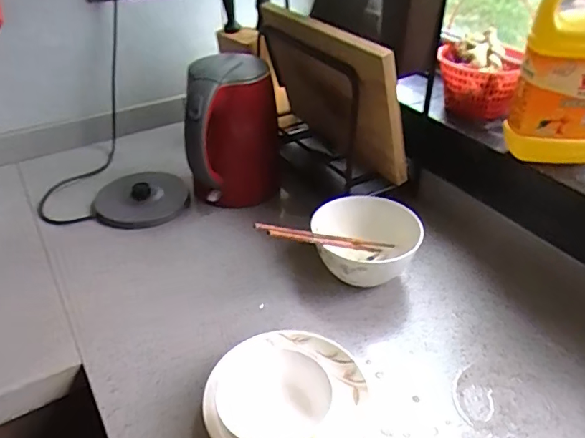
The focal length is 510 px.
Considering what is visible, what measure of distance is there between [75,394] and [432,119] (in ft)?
2.22

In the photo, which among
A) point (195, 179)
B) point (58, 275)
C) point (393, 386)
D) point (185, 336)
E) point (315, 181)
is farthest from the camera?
point (315, 181)

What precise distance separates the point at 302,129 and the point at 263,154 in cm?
10.0

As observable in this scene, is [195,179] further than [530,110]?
Yes

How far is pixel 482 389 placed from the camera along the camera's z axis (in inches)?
23.02

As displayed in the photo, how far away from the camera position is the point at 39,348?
0.64 meters

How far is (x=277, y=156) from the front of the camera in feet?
3.66

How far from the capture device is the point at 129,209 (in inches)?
34.61

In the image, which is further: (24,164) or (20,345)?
(24,164)

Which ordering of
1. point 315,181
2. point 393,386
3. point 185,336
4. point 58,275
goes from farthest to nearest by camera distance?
point 315,181 → point 58,275 → point 185,336 → point 393,386

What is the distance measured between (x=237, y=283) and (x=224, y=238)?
0.12m

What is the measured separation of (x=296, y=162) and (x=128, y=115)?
0.42 m

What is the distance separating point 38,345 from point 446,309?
536 millimetres

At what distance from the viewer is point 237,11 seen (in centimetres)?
106.6

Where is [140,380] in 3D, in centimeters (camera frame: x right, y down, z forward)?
(-17.6, 18.8, 59.3)

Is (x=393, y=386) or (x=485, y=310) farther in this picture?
(x=485, y=310)

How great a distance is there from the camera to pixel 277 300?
69.6cm

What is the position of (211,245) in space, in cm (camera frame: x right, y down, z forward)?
(-12.9, 4.3, 81.3)

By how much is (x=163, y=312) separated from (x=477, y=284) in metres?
0.45

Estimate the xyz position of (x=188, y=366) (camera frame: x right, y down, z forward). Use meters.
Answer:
(-0.122, 0.174, 0.602)

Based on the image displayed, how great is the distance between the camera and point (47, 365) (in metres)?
0.62

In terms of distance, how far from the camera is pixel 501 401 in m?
0.57

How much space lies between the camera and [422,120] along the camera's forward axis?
87.3 centimetres
